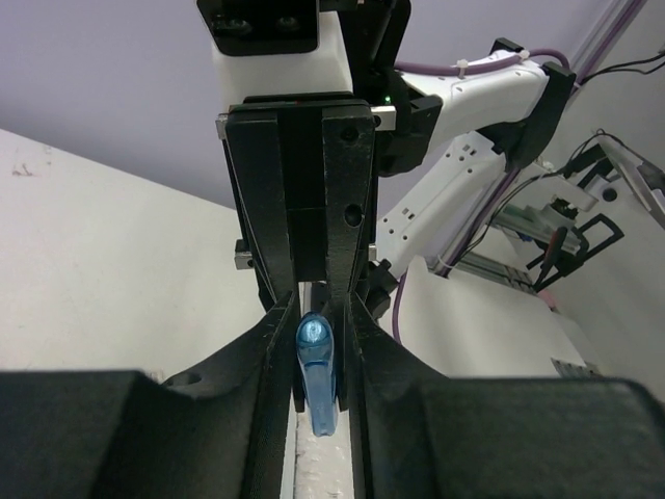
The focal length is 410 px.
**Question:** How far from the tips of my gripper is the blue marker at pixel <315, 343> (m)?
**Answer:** 0.010 m.

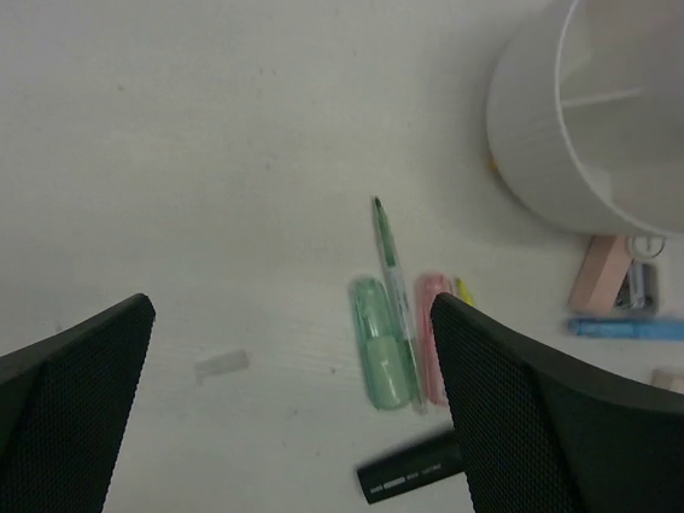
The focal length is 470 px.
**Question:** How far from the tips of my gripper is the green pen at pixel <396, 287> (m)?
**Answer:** 0.170 m.

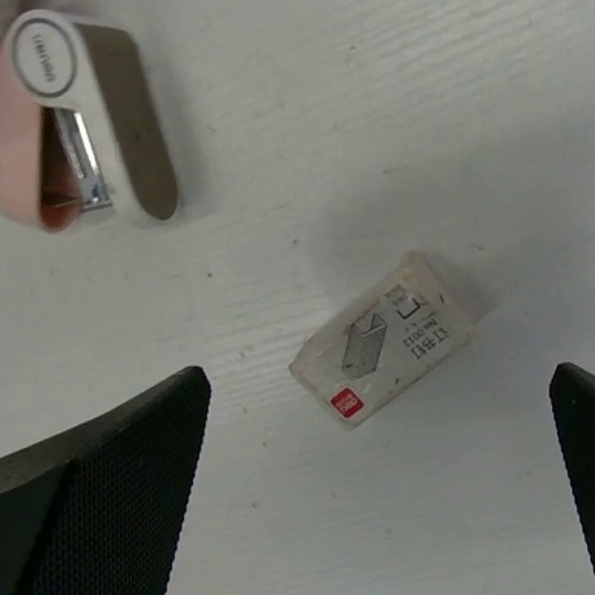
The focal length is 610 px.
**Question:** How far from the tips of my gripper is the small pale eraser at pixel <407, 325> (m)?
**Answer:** 0.039 m.

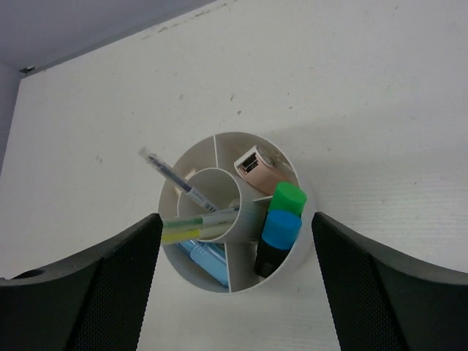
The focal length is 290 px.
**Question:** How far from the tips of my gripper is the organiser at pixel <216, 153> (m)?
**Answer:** 0.134 m.

